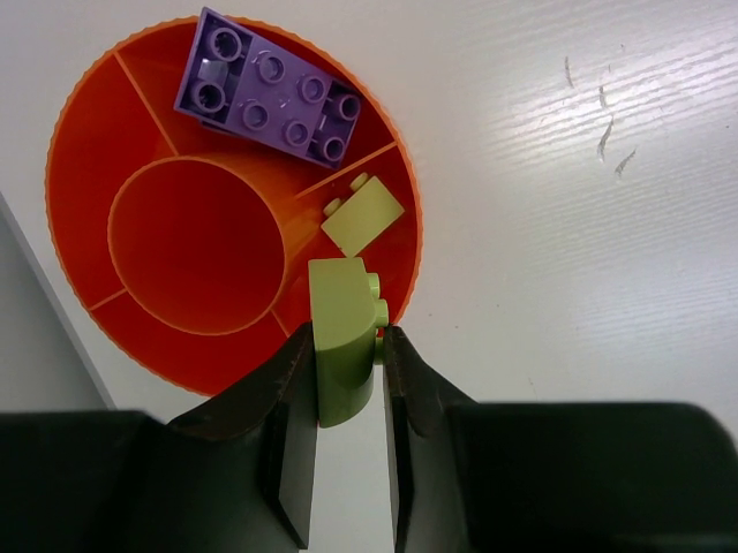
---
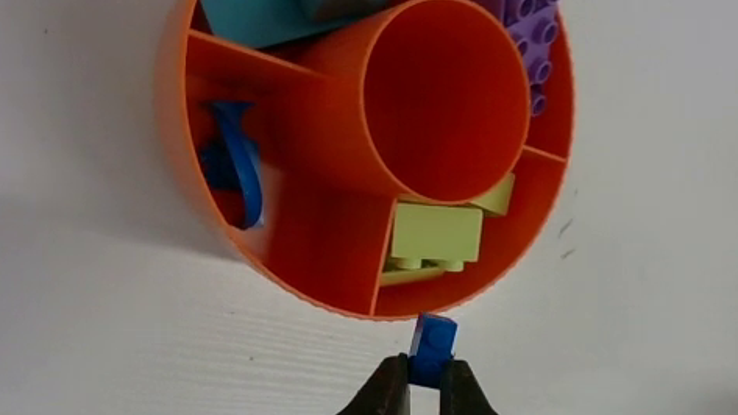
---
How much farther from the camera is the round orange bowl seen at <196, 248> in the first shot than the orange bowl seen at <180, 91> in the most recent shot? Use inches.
1.2 inches.

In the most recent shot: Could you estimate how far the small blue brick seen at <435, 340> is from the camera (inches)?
5.5 inches.

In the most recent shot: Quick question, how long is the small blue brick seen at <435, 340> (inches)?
0.6 inches.

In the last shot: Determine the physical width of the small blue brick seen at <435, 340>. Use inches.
0.4 inches.

